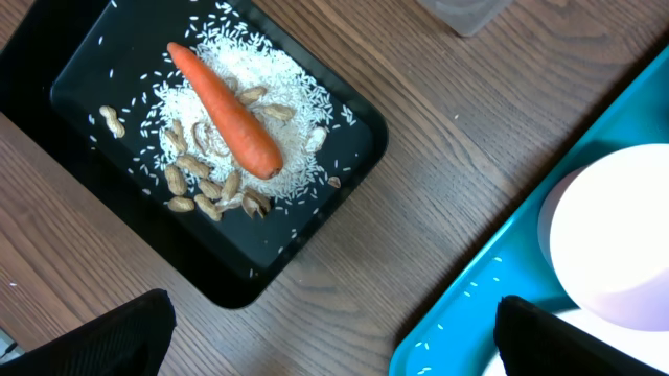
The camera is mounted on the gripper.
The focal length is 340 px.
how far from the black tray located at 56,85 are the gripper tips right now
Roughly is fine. 34 centimeters
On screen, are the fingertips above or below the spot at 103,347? above
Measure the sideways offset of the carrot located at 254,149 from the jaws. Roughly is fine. left by 6 centimeters
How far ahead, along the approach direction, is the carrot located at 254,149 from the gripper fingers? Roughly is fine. 16 centimeters
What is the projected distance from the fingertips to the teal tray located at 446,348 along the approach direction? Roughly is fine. 12 centimeters
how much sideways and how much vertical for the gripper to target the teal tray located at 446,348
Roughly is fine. right by 9 centimeters, then down by 17 centimeters
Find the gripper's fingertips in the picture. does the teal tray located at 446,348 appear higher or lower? lower
